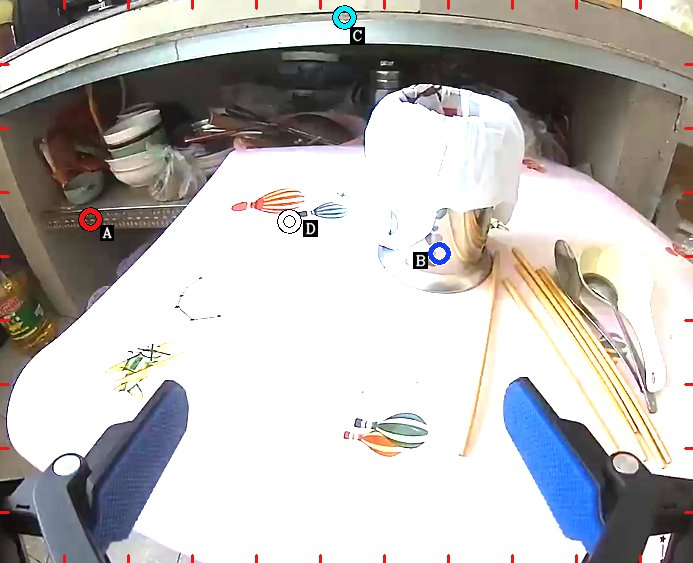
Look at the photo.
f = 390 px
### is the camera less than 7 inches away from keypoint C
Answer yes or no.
no

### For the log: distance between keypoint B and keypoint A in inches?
33.0 inches

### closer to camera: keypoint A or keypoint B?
keypoint B

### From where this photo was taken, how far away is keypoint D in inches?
18.3 inches

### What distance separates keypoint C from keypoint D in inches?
11.1 inches

